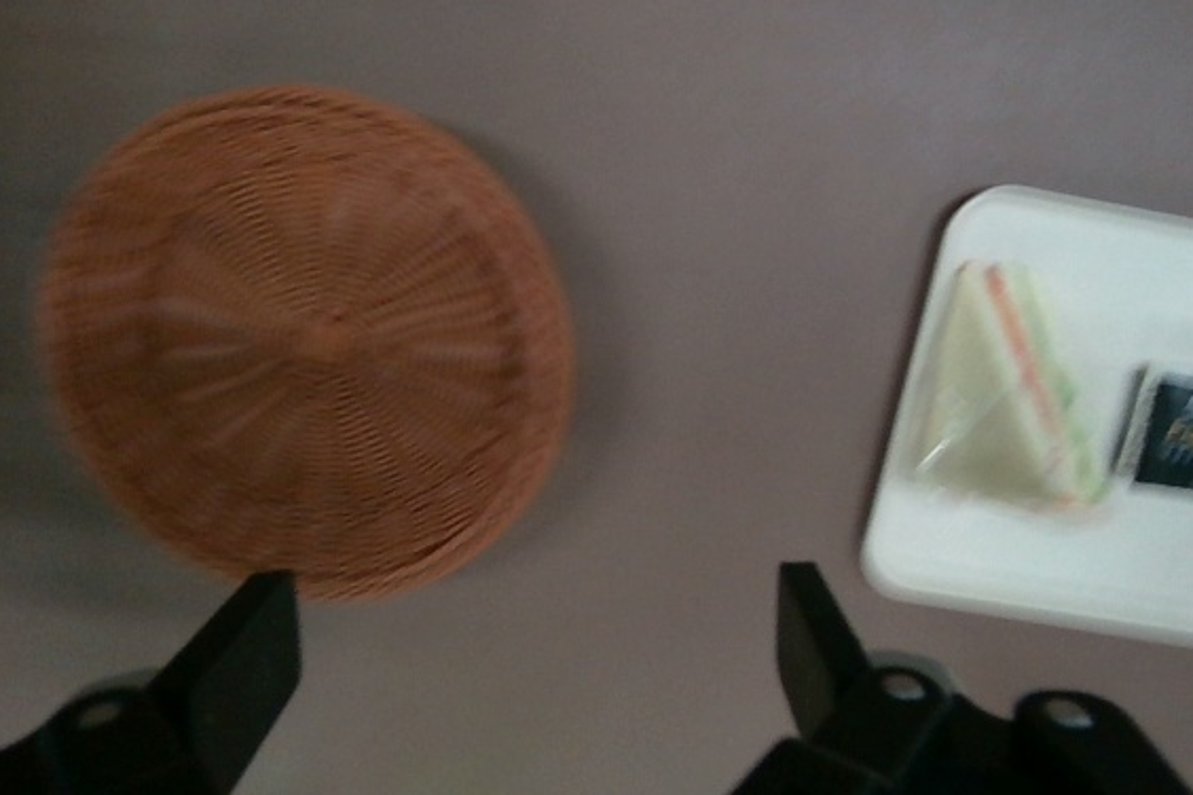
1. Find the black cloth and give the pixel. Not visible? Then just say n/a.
n/a
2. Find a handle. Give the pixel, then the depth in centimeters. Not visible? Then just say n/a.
n/a
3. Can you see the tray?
Yes
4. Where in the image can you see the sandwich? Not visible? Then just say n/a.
x=1005, y=394
